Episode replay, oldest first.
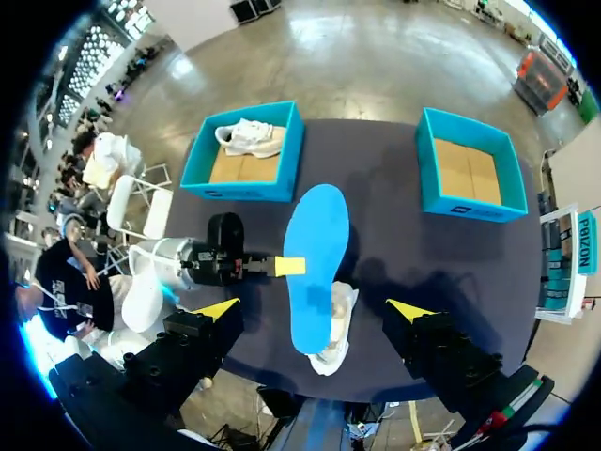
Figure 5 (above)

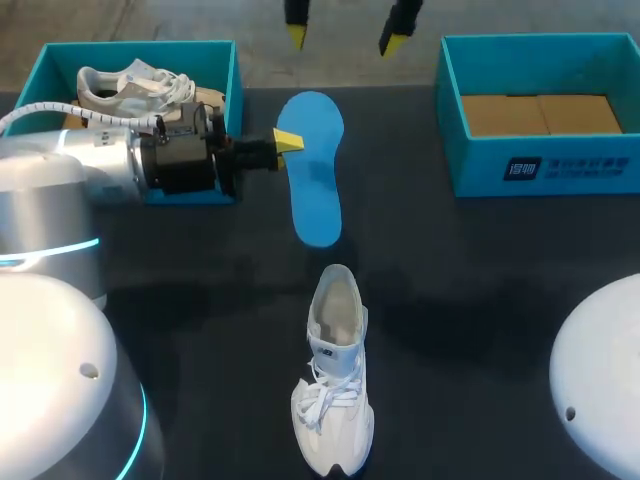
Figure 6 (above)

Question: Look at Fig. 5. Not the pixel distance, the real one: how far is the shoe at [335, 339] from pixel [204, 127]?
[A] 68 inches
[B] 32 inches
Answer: B

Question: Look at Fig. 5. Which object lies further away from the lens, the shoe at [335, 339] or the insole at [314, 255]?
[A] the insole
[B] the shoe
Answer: B

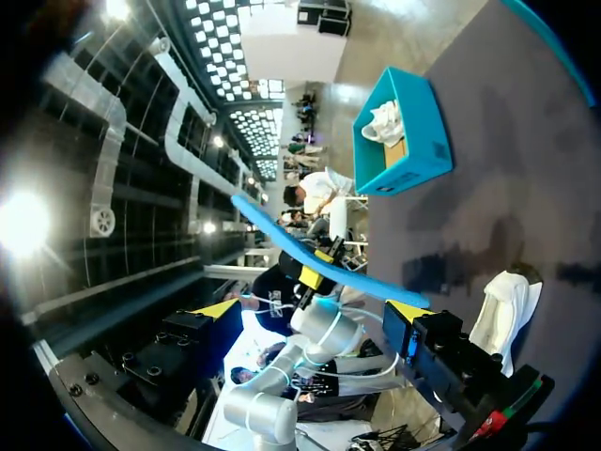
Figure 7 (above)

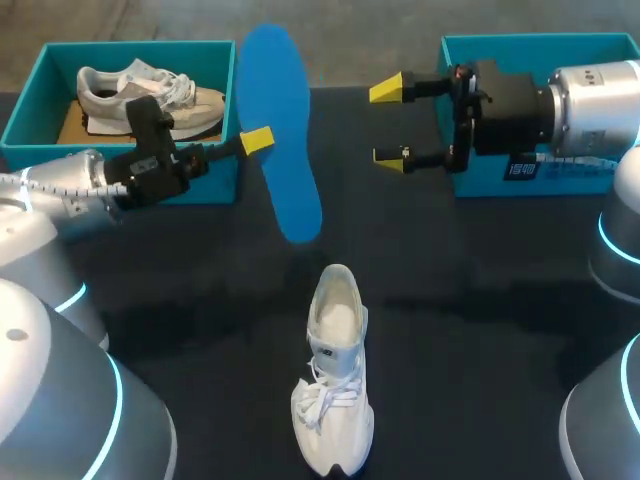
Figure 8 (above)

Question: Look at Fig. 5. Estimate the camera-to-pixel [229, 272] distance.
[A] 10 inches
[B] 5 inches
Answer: A

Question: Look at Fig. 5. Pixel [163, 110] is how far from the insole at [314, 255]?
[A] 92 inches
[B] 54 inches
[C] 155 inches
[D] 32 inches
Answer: C

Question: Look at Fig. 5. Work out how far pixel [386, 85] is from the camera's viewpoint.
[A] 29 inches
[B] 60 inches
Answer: B

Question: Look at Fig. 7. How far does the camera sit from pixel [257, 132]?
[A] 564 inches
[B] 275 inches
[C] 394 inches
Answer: B

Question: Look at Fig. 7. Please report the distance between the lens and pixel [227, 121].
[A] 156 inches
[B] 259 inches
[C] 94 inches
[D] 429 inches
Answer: B

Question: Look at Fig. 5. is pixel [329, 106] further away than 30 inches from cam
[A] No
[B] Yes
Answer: B

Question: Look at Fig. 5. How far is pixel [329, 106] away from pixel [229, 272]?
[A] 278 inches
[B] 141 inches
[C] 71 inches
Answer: C

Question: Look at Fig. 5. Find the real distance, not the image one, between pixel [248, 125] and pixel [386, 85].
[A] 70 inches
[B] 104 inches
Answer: A

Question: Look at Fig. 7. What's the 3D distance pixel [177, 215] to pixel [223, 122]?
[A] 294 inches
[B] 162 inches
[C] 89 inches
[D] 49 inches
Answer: B

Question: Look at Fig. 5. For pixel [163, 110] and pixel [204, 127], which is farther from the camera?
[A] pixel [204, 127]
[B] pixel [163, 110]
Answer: B

